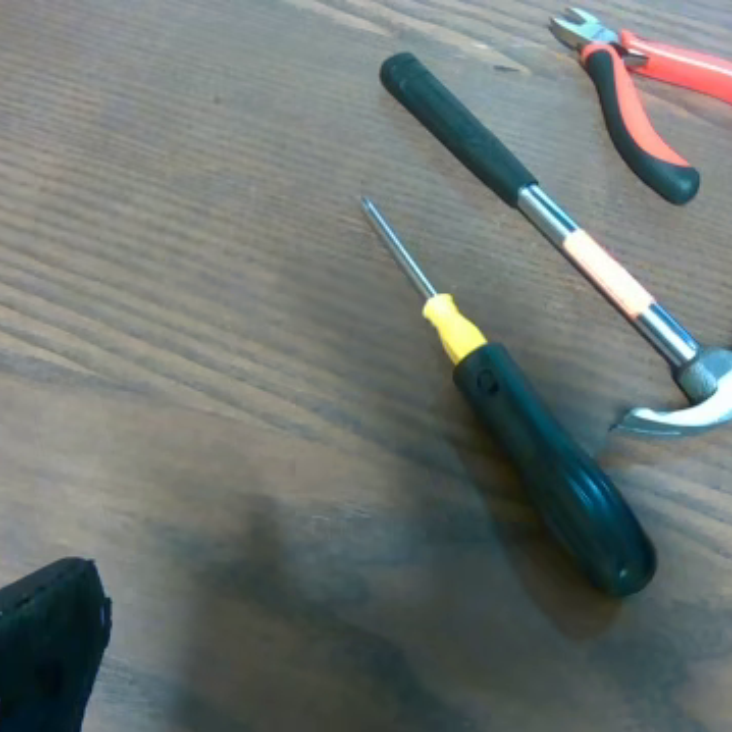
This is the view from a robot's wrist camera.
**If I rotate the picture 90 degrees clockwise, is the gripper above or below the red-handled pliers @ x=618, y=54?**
Above.

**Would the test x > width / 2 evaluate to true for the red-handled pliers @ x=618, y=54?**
Yes.

